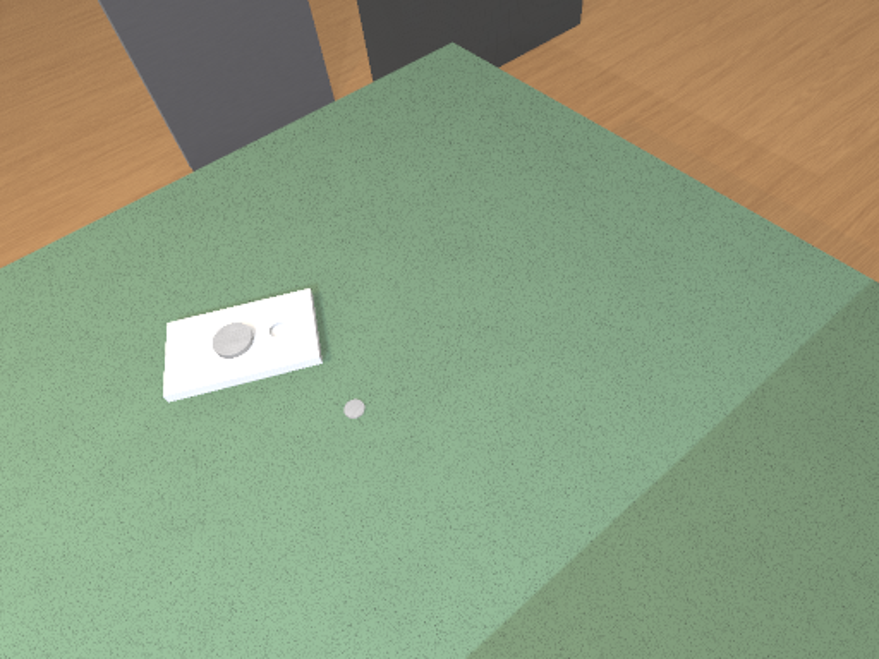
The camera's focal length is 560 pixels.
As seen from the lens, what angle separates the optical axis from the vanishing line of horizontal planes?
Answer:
Roughly 54°.
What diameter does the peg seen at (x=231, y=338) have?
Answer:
Roughly 0.05 metres.
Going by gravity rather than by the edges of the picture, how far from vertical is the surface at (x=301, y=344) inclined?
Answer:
Roughly 90°.
